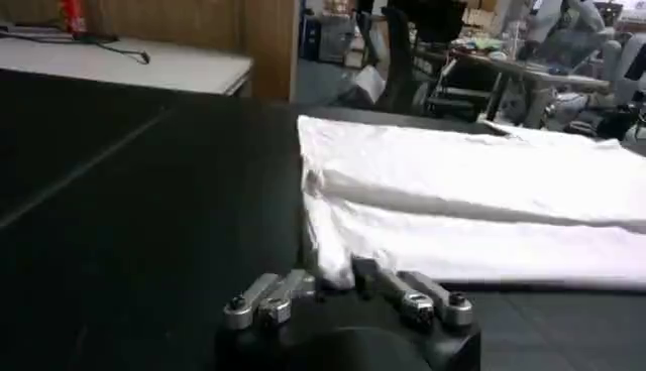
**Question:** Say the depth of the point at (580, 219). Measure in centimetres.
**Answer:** 33.6

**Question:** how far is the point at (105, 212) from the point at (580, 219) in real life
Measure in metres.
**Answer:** 0.449

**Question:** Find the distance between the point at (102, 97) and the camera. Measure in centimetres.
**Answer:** 53.3

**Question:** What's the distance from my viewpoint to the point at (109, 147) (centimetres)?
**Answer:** 38.0

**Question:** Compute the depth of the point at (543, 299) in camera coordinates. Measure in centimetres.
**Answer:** 23.9

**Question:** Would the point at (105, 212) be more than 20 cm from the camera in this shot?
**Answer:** yes

